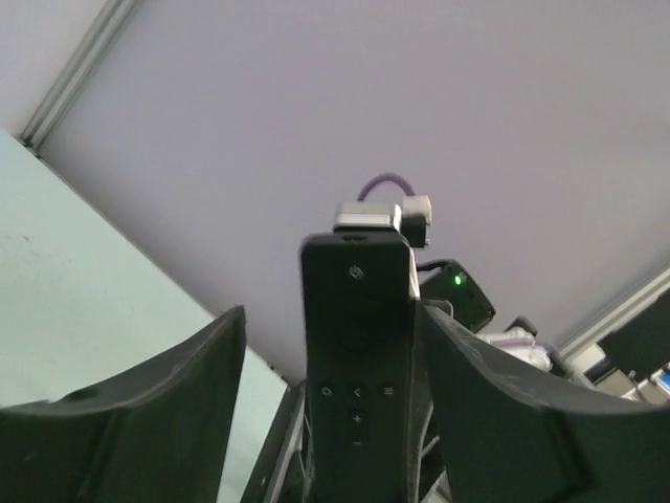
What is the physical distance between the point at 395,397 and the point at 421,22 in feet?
2.219

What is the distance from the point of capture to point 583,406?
75 millimetres

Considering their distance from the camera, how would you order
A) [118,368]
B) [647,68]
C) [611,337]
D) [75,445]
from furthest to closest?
[611,337] → [647,68] → [118,368] → [75,445]

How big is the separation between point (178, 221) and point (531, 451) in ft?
2.675

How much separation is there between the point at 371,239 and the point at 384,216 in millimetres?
110

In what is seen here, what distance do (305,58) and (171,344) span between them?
0.525m

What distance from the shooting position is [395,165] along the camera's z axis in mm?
733

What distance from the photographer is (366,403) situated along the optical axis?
16.2 centimetres

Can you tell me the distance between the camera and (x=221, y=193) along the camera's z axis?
78.1 cm

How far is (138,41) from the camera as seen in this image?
71.8 cm

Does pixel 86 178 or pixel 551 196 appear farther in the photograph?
pixel 86 178

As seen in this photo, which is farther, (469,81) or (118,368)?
(469,81)

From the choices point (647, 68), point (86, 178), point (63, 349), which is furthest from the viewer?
point (86, 178)

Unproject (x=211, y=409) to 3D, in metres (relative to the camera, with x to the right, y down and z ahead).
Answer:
(-0.036, 0.044, 0.115)

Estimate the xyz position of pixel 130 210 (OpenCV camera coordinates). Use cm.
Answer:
(-41.3, -8.9, 80.6)

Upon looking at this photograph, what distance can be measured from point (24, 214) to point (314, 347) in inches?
26.20

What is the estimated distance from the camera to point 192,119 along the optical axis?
29.46 inches

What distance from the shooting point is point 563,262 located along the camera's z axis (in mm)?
757

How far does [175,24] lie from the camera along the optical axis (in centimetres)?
70.5

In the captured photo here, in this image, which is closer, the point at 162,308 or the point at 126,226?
the point at 162,308

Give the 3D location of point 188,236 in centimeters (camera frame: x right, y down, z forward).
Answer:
(-29.7, -3.7, 80.9)

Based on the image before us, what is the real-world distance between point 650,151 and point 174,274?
2.968ft

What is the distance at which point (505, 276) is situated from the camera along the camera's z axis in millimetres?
773
